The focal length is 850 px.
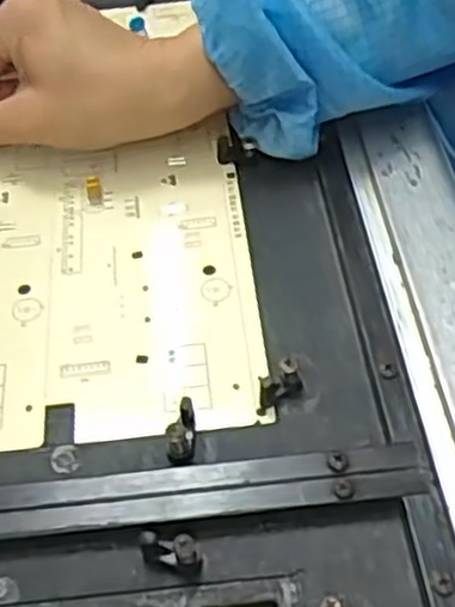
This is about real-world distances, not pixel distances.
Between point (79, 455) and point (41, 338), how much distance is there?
5.7 centimetres

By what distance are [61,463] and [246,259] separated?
121 millimetres

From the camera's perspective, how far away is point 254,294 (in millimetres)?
367

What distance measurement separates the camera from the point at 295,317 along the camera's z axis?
1.182ft

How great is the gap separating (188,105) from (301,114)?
0.174ft

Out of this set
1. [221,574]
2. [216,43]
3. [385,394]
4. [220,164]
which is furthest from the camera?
[220,164]

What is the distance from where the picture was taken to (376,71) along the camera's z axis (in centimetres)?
38.2

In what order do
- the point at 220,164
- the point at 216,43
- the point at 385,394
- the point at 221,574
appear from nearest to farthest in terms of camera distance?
1. the point at 221,574
2. the point at 385,394
3. the point at 216,43
4. the point at 220,164

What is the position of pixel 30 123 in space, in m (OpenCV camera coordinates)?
(-0.092, -0.084, 0.388)

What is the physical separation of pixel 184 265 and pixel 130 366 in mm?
56

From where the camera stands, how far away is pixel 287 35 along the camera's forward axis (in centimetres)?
37.0

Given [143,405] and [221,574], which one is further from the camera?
[143,405]

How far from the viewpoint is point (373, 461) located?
0.309m

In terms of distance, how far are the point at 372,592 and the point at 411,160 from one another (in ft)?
0.662

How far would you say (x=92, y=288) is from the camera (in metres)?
0.372

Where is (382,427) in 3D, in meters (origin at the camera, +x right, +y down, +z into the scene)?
(0.058, 0.046, 0.328)

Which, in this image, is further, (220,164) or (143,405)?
(220,164)

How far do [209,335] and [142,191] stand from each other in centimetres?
9.1

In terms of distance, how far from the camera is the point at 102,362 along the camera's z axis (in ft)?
1.139

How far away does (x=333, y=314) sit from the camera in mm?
359

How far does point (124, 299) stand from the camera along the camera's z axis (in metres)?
0.367

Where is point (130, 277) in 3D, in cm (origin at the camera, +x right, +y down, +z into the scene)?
(-4.3, -1.1, 37.3)
